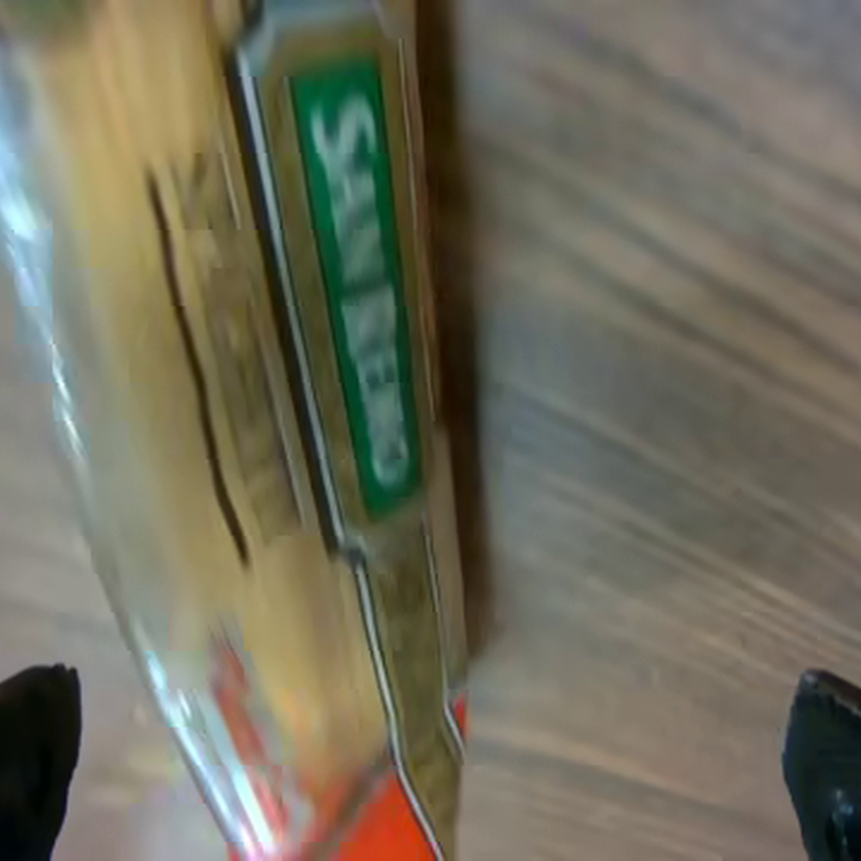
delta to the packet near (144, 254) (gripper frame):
Left 3 centimeters, up 5 centimeters and forward 2 centimeters.
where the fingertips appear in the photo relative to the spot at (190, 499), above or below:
Below.
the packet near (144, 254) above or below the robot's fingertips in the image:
Above.
